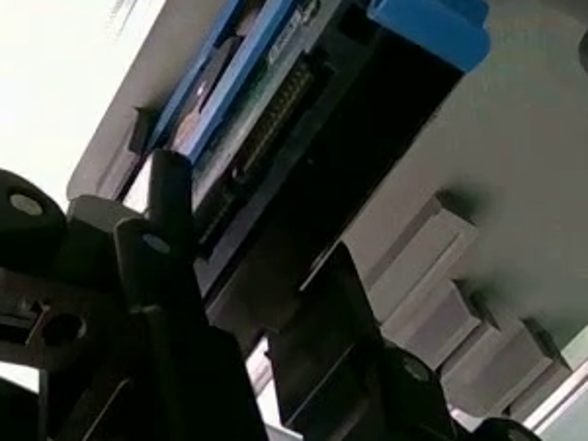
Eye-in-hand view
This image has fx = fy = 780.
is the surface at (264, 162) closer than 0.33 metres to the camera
Yes
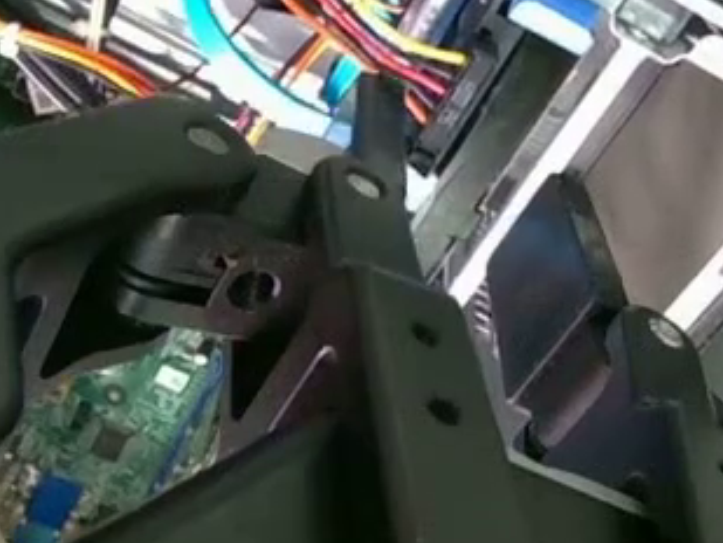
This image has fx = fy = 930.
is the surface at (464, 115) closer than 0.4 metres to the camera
Yes
